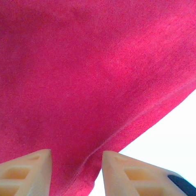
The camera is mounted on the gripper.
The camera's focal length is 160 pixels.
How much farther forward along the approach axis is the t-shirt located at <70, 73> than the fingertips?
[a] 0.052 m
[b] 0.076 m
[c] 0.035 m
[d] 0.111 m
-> c
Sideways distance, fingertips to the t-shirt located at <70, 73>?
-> left 0.005 m
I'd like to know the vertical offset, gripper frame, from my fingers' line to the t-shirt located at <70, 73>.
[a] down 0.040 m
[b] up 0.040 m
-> b
